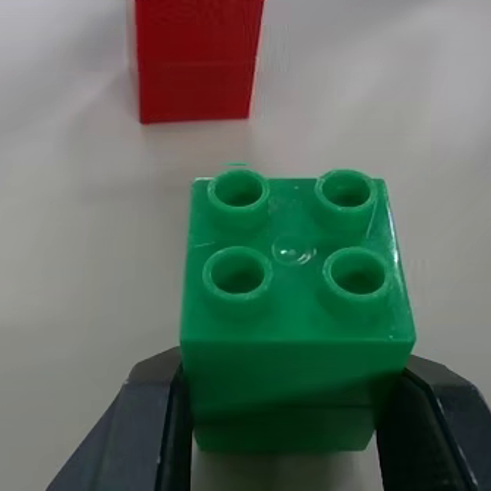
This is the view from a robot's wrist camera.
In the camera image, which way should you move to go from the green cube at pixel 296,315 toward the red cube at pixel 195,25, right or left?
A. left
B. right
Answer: A.
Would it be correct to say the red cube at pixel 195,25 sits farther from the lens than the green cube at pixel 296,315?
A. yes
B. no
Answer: A.
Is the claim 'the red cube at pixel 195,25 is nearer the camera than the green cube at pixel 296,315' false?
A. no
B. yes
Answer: B.
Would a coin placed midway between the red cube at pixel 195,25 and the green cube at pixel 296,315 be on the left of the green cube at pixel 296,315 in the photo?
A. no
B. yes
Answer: B.
